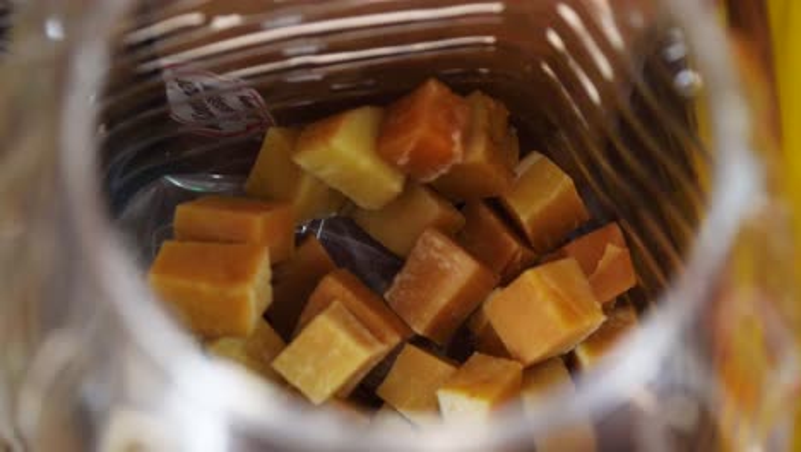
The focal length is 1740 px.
Operator: What's the distance from my viewpoint to the spot at pixel (272, 2) in cm?
Robot: 30.2 centimeters
Operator: Estimate, in the real 3D scene, the distance from the spot at pixel (130, 172) to the spot at pixel (272, 2). (Unit: cm)
Robot: 4.1 centimeters
Operator: How far from the camera would you say the spot at pixel (404, 370) is in cm?
Robot: 28.7 centimeters
Operator: What distance separates the spot at pixel (591, 124) from the camera in cm?
Robot: 31.1 centimeters
Operator: The pale yellow cube at (214, 285) is how far from the camera in cm?
Robot: 27.6 centimeters
